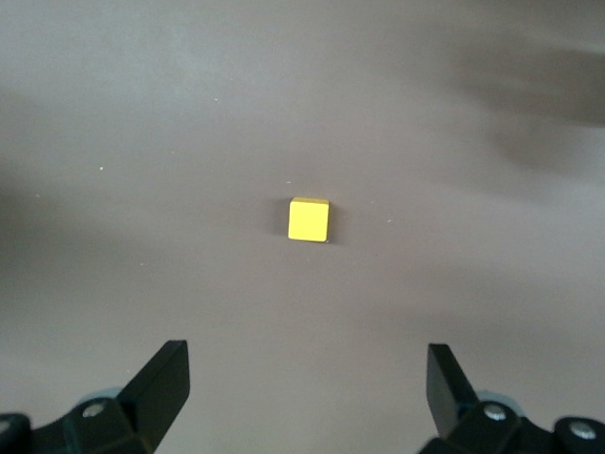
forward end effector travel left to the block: 364 millimeters.
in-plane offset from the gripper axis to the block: 24 millimeters to the left; 7 millimeters up.
